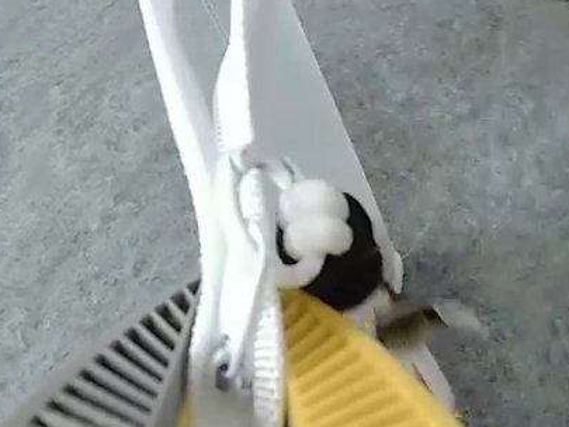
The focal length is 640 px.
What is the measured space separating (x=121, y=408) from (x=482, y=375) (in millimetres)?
232

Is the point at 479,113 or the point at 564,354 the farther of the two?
the point at 479,113

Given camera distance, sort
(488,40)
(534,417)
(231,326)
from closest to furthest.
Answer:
(231,326) → (534,417) → (488,40)

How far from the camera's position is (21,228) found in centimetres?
35.5

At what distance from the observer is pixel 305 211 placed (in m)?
0.12

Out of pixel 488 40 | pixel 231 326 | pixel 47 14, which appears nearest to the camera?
pixel 231 326

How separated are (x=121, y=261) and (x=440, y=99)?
7.65 inches

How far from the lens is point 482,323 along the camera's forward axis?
11.82 inches

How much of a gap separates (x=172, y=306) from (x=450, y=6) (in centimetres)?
31.9

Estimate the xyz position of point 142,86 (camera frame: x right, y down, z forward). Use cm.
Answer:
(-8.7, -7.8, 38.5)

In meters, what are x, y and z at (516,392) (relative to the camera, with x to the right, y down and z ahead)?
(0.100, 0.077, 0.287)

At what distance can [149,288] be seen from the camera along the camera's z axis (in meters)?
0.33

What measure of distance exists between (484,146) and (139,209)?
187 millimetres

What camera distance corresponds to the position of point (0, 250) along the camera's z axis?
350 mm

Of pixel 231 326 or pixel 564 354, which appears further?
pixel 564 354

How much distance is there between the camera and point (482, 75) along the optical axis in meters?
0.35

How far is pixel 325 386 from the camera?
0.327 feet

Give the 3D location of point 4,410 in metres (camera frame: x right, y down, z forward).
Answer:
(-0.136, 0.096, 0.313)

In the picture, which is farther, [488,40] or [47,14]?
[47,14]

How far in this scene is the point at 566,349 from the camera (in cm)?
29.1

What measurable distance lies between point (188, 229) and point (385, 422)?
25.8 centimetres

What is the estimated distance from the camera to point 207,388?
10.6 cm

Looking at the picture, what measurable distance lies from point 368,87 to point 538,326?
0.15 metres
